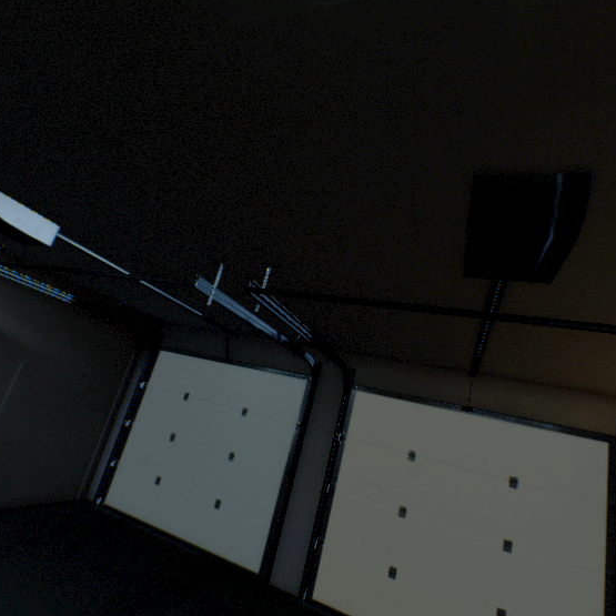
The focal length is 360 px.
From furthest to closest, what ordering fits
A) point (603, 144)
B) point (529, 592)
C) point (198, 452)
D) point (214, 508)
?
point (198, 452) → point (214, 508) → point (529, 592) → point (603, 144)

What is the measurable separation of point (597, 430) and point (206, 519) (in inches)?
158

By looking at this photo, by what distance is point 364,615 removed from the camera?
3.06 m

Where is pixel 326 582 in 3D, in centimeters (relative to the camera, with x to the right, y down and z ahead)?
(18, 263, 327)

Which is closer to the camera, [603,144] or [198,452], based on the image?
[603,144]

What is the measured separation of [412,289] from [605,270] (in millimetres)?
858

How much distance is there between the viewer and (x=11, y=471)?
3827 mm

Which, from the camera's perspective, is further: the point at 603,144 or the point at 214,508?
the point at 214,508

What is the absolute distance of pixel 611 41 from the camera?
0.69 metres

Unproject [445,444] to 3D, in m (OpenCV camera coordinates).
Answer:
(1.34, 1.34, 3.34)

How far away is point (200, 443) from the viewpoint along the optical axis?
429 cm

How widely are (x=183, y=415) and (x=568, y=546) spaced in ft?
13.7

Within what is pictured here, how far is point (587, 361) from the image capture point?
7.73ft

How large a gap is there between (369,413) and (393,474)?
64cm

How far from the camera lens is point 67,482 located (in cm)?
437

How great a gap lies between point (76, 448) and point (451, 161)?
5.20 m

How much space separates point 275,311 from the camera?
7.57 ft

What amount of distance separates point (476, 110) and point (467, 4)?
243 mm

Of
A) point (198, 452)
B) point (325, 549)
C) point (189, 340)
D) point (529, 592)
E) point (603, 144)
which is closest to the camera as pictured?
point (603, 144)

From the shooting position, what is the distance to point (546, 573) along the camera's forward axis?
8.96ft

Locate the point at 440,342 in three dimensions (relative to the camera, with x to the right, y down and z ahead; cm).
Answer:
(106, 29, 280)

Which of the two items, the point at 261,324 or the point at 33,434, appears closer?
the point at 261,324

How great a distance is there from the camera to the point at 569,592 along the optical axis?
2.64m
